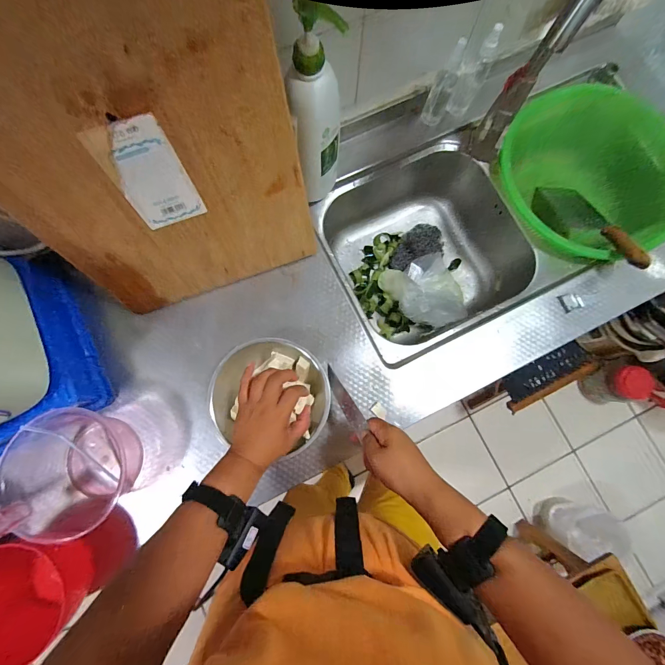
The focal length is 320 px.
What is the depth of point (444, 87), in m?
0.547
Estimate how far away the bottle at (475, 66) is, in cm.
57.1
